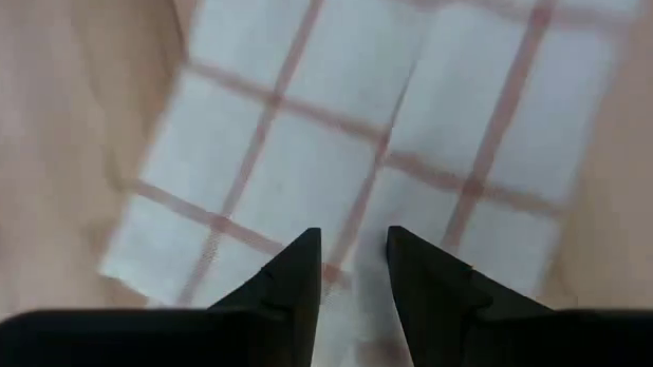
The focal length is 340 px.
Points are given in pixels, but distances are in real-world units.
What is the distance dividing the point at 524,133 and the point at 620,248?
0.192 ft

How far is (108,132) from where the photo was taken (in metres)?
0.181

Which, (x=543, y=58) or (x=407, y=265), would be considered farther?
(x=543, y=58)

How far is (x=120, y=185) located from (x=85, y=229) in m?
0.033

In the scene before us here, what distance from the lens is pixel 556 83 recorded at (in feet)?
0.457

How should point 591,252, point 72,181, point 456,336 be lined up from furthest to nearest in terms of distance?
point 72,181 > point 591,252 > point 456,336

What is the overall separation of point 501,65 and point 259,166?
114 mm

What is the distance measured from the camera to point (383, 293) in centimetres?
14.8

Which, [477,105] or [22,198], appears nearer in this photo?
[477,105]

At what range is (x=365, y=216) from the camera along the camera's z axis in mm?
151

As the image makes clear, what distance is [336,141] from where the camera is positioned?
0.154 m

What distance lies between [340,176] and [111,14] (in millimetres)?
154

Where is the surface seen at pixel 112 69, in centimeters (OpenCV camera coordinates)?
(-11.5, -6.1, 18.2)

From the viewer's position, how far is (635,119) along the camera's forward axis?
13.4 cm

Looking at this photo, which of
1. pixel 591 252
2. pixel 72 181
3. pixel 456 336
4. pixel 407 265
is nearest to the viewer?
pixel 456 336

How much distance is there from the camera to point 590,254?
0.135 meters

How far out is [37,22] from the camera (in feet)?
0.644

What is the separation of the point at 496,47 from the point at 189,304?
182mm

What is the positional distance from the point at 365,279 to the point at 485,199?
61mm

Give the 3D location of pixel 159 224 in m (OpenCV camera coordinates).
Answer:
(-0.084, 0.020, 0.171)

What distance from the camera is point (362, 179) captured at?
0.497 feet

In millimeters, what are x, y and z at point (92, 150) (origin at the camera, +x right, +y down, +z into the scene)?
(-126, -18, 183)
